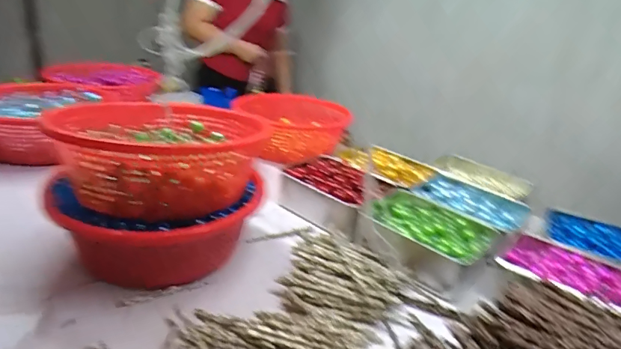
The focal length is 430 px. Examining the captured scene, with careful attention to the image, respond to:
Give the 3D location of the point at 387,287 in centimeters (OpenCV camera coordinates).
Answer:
(12.9, 18.9, 73.0)

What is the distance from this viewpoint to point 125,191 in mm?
622

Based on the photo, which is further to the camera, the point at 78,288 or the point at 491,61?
the point at 491,61

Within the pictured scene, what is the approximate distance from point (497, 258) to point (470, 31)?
1541mm

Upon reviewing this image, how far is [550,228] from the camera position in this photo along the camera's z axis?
0.908m

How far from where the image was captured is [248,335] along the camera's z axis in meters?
0.601

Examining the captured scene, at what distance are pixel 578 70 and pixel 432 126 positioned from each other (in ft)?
2.413

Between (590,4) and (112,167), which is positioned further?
(590,4)

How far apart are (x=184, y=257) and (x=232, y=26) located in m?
1.098

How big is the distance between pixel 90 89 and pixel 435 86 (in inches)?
64.89

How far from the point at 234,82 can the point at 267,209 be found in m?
0.902

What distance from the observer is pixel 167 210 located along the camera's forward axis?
25.22 inches

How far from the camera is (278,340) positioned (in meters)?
0.599

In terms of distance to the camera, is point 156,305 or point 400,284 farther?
point 400,284

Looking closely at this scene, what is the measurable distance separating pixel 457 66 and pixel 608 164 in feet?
2.635

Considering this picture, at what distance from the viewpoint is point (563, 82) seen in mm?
1881

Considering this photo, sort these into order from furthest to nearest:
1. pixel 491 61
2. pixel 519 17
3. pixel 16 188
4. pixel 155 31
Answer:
pixel 491 61, pixel 519 17, pixel 16 188, pixel 155 31

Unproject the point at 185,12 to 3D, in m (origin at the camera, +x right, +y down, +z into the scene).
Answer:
(-0.406, -0.524, 1.408)

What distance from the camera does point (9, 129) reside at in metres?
0.940

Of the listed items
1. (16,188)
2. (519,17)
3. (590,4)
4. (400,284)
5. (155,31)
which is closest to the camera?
(155,31)

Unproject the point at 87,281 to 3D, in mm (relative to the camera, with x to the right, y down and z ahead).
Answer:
(-353, 169, 689)

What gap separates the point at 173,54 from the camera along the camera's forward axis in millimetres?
611

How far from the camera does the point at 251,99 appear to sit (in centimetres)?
132.2
